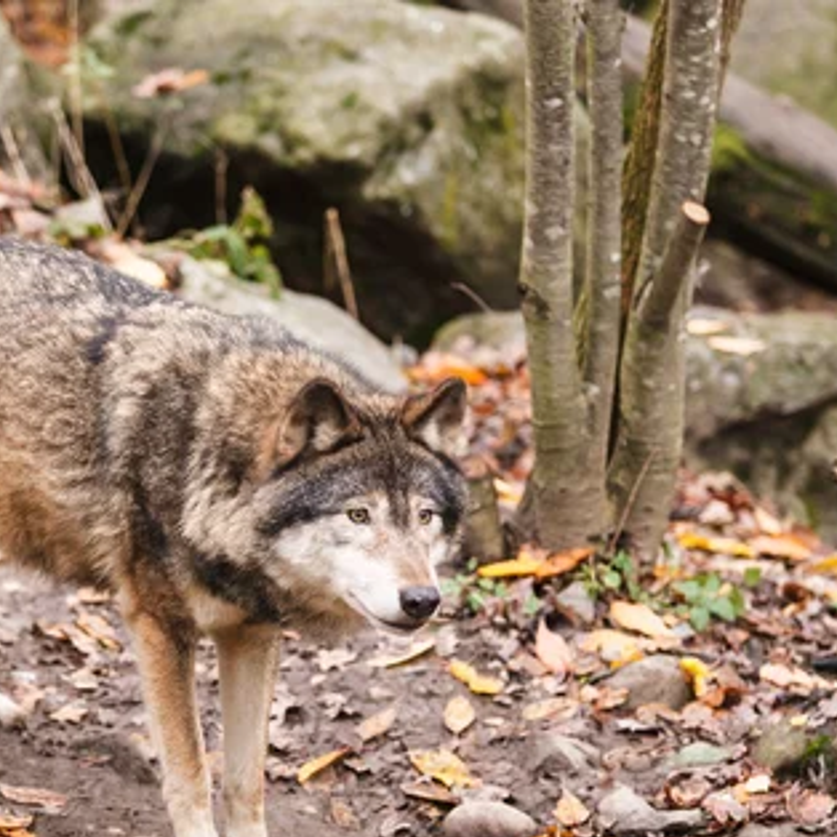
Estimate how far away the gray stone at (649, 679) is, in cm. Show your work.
Opposite edges: (604, 685), (691, 686)
Real size ≈ 36.4 cm
Size in pixels = √((691 - 604)² + (686 - 685)²) = 87 px
Focal length ≈ 1690 px
Depth = focal length · real size / size in pixels = 1690 · 36.4 / 87 = 707.1 cm
